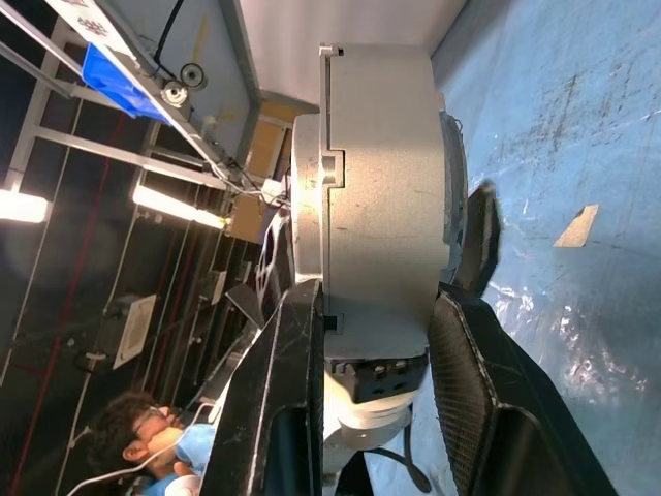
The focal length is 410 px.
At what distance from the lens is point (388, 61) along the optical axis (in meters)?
0.097

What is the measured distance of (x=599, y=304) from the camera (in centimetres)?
19.6

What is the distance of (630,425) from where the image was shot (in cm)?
16.7

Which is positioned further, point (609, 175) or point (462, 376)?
point (609, 175)

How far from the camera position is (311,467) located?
6.5 centimetres

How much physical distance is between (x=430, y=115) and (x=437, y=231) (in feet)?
0.090

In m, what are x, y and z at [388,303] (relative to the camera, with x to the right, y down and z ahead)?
(0.014, 0.012, 0.092)

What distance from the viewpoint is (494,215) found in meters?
0.135

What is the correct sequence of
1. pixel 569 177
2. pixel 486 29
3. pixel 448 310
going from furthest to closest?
1. pixel 486 29
2. pixel 569 177
3. pixel 448 310

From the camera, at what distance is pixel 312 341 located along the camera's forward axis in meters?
0.073

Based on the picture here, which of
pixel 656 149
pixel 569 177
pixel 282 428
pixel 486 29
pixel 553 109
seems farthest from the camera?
pixel 486 29

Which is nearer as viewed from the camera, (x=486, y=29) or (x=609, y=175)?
(x=609, y=175)

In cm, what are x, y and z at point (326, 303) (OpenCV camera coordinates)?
(0.0, 1.2, 9.2)

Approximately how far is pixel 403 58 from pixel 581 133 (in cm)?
20.8

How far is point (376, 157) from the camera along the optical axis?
0.088m

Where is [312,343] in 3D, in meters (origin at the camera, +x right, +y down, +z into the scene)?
(-0.002, 0.017, 0.073)

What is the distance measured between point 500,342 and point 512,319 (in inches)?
8.34

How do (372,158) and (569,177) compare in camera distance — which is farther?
(569,177)

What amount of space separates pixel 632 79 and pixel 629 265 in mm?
116

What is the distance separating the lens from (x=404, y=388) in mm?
194

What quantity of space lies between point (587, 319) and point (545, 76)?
9.43 inches

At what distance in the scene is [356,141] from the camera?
89mm
